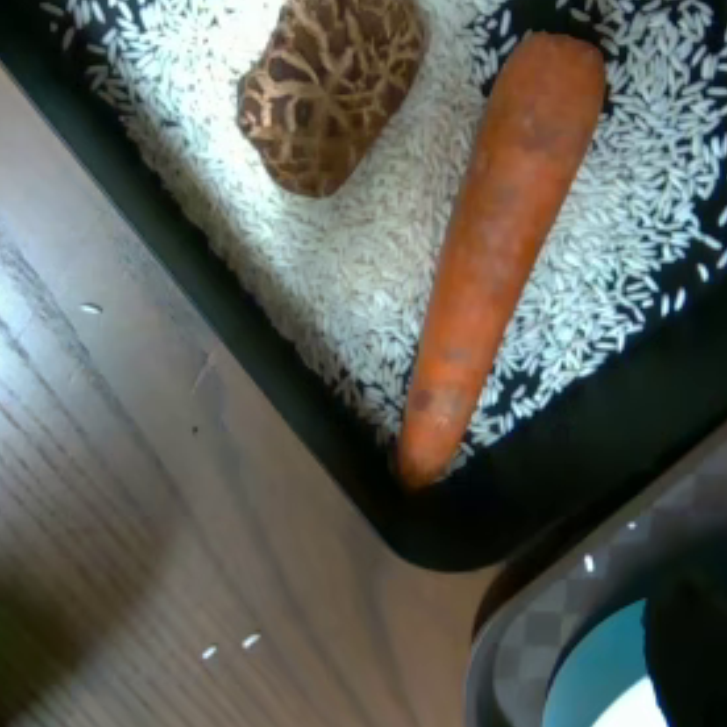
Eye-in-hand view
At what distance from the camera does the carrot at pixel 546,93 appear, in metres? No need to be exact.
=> The depth is 0.22 metres.
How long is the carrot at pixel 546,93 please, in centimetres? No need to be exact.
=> I make the carrot at pixel 546,93 about 13 centimetres.
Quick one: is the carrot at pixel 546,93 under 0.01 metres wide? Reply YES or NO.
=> NO
